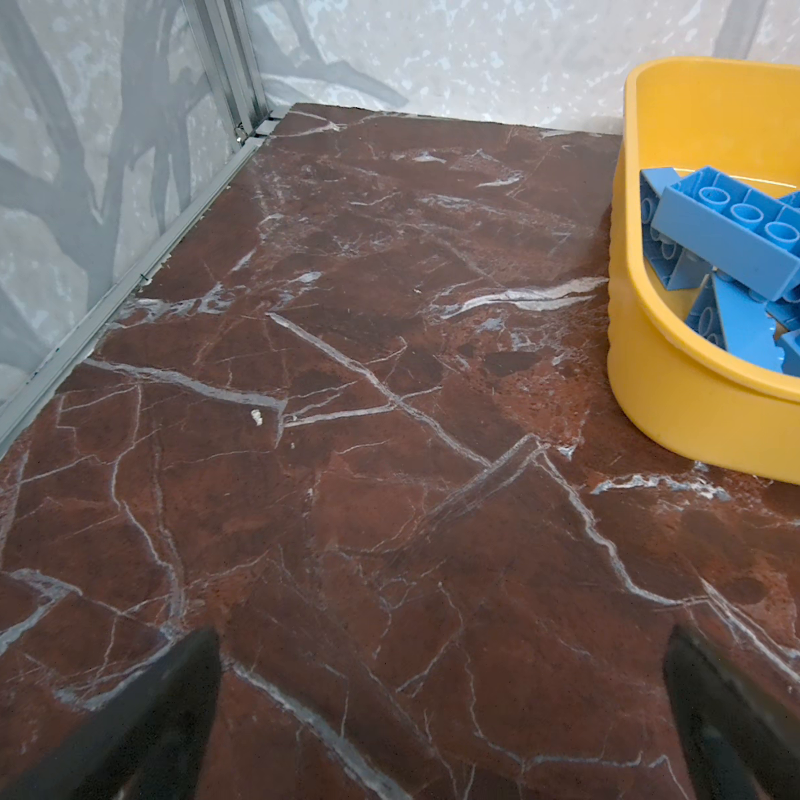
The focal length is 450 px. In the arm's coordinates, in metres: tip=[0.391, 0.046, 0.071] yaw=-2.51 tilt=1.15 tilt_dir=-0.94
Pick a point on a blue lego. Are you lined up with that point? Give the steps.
Blue lego: pixel (757, 237)
Spot straight below the gripper: (439, 702)
Gap right in the picture ≈ 0.129 m
Gap up in the picture ≈ 0.140 m
Picture right, in the arm's axes = (cos(yaw), sin(yaw)) = (cos(-2.51), sin(-2.51)) = (-0.807, -0.590)
Picture up, in the arm's axes = (-sin(yaw), cos(yaw)) = (0.590, -0.807)
Move = gap right × picture right + gap up × picture up = 0.129 × (-0.807, -0.590) + 0.140 × (0.590, -0.807) = (-0.022, -0.189) m
New position = tip + move = (0.391, 0.046) + (-0.022, -0.189) = (0.369, -0.143) m
Distance to move = √((-0.022)² + (-0.189)²) = 0.190 m
Lined up (within 0.02 m)? 0.190 ≥ 0.02, so no
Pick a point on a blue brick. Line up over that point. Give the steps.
Blue brick: pixel (731, 321)
Spot straight below the gripper: (439, 702)
Gap right in the picture ≈ 0.127 m
Gap up in the picture ≈ 0.124 m
Picture right, in the arm's axes = (cos(yaw), sin(yaw)) = (cos(-2.51), sin(-2.51)) = (-0.807, -0.590)
Picture up, in the arm's axes = (-sin(yaw), cos(yaw)) = (0.590, -0.807)
Move = gap right × picture right + gap up × picture up = 0.127 × (-0.807, -0.590) + 0.124 × (0.590, -0.807) = (-0.029, -0.175) m
New position = tip + move = (0.391, 0.046) + (-0.029, -0.175) = (0.362, -0.129) m
Distance to move = √((-0.029)² + (-0.175)²) = 0.177 m
Lined up before the move (within 0.02 m)? 0.177 ≥ 0.02, so no
